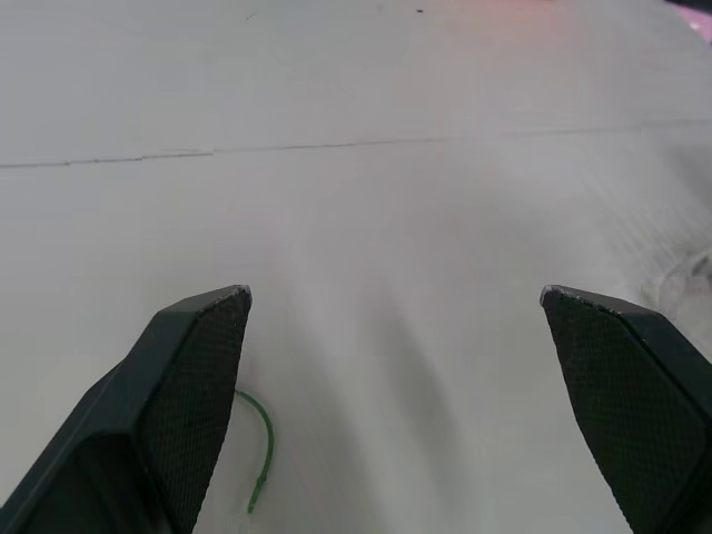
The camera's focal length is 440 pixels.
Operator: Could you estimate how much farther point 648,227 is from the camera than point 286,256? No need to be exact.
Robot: roughly 12 cm
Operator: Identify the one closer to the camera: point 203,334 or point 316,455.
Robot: point 203,334
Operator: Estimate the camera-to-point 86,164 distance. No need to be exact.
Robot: roughly 18 cm
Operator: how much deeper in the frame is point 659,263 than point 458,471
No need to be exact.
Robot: roughly 13 cm
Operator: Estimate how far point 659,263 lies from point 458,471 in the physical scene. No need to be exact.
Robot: roughly 22 cm
